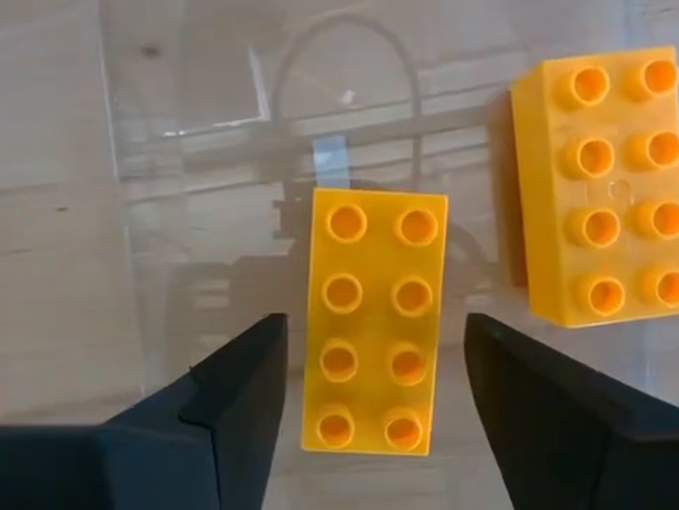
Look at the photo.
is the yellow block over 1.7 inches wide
no
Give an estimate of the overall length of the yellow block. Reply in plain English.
The longest side of the yellow block is approximately 2.5 inches.
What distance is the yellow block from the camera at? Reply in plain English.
The yellow block has a depth from the camera of 4.3 inches.
